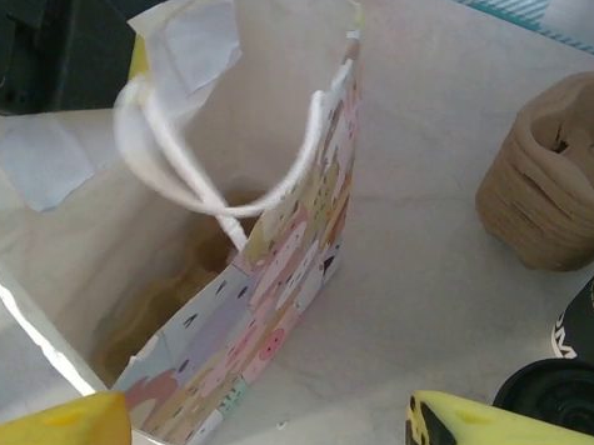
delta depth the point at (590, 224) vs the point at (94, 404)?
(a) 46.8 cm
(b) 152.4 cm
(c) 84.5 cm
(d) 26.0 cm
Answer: d
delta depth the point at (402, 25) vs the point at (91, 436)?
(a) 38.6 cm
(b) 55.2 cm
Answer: b
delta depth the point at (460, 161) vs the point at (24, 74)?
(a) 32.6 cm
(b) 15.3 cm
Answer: a
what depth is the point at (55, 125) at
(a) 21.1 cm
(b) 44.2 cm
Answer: a
